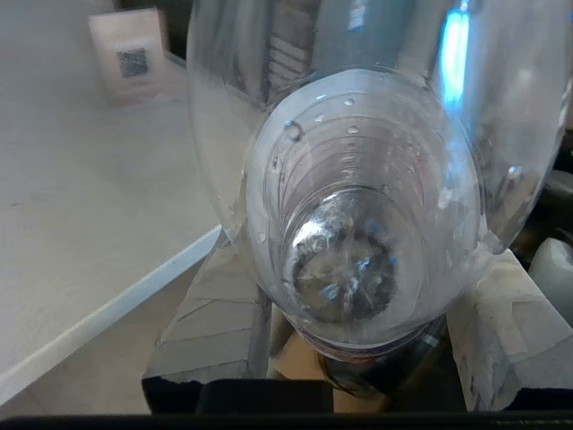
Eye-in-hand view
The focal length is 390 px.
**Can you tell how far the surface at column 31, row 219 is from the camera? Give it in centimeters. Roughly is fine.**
44

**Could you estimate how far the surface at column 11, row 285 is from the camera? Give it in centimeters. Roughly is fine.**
39

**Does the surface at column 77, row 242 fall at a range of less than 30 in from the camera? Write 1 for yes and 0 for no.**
1

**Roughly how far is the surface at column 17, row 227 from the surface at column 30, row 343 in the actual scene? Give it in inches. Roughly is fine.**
5

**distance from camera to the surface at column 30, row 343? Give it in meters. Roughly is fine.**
0.36

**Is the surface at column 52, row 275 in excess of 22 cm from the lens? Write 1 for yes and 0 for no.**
1

